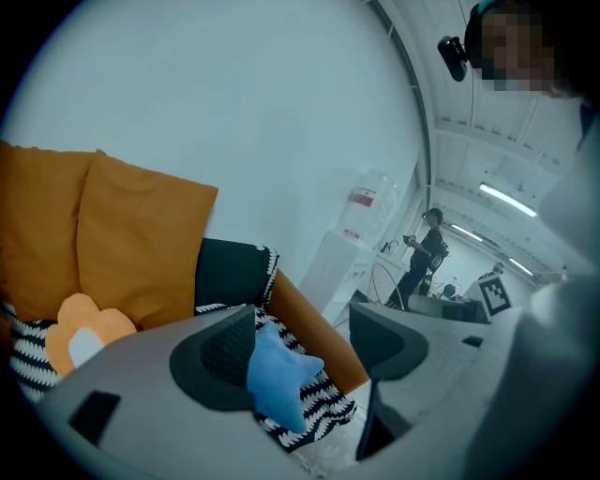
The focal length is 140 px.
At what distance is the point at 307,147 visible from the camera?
586mm

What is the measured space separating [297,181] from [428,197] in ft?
14.935

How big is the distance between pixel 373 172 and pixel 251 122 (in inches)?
29.75

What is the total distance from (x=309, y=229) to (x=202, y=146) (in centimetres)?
64.2

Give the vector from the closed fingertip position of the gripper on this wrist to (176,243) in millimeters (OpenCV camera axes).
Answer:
(-335, -37, 189)

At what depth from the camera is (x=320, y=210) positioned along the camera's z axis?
31.88 inches

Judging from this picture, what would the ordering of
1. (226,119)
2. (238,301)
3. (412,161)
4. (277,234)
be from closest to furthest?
(226,119) < (238,301) < (277,234) < (412,161)

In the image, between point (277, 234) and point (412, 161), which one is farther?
point (412, 161)

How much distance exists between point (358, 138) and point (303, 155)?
17.66 inches

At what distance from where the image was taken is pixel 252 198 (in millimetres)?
545

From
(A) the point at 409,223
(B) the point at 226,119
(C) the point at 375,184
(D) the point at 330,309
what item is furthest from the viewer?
(A) the point at 409,223

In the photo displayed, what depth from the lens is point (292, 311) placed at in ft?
1.828

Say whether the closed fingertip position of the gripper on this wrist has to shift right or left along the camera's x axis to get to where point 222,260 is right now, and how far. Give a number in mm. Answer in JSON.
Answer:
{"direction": "left", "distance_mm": 316}

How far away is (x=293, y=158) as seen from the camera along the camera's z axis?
0.574 meters

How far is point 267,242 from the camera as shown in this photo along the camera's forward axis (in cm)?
68.3

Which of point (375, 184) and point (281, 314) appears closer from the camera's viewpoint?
point (281, 314)

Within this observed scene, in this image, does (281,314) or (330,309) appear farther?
(330,309)

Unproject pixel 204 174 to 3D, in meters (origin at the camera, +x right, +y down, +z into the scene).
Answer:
(-0.327, -0.209, 0.399)

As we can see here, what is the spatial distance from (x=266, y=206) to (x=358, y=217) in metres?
0.558

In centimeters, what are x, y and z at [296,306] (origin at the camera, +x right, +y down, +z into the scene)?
(-2.4, 29.1, 56.3)

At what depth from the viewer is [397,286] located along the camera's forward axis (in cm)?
159.5

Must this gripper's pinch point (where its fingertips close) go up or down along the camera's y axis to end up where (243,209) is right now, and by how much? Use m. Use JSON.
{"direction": "up", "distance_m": 0.164}

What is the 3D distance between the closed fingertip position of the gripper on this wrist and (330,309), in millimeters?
923

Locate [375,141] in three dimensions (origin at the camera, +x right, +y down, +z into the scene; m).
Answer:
(0.531, -0.700, 0.850)

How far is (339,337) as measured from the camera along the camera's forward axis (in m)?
0.445

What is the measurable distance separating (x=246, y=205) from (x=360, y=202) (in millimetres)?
654

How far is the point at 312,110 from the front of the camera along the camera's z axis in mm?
510
